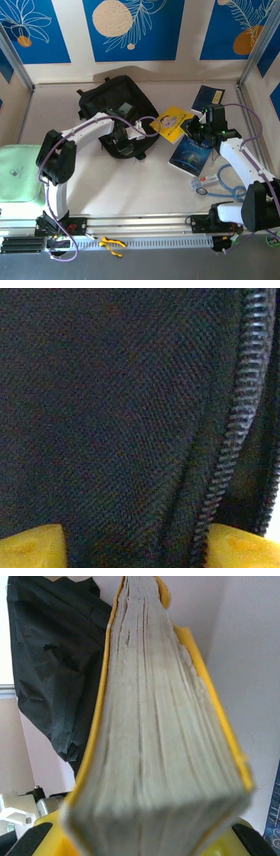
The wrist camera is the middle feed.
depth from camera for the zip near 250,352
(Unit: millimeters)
79 millimetres
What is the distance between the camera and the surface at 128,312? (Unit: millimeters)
88 millimetres
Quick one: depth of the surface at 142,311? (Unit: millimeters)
87 millimetres
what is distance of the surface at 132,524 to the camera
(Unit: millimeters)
91 millimetres
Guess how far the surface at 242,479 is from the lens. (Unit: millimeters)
90 millimetres
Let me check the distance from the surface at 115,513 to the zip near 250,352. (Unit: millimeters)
45 millimetres
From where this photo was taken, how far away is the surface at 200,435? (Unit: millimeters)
81 millimetres
